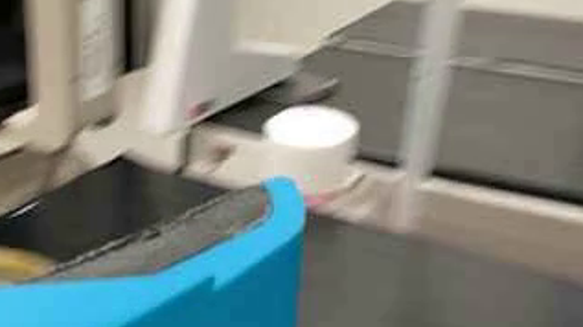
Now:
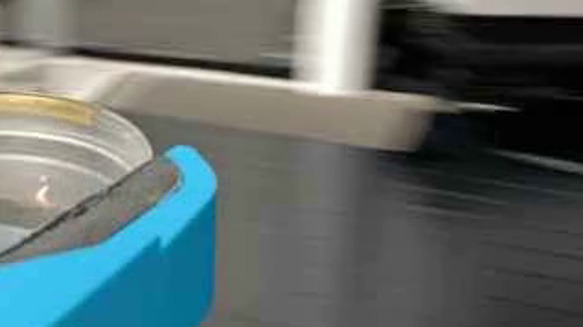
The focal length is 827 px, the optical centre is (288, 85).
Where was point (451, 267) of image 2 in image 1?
out of view
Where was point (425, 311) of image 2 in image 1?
out of view
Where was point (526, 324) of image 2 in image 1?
out of view
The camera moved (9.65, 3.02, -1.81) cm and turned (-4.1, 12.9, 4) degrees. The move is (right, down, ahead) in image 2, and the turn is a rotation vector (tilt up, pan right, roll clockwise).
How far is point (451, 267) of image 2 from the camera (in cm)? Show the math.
Match in image 1: out of view, so can't triangulate
Depth by eye ≈ 24.6 cm
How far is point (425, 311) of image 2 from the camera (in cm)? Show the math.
Match in image 1: out of view, so can't triangulate
Depth by eye ≈ 22.3 cm
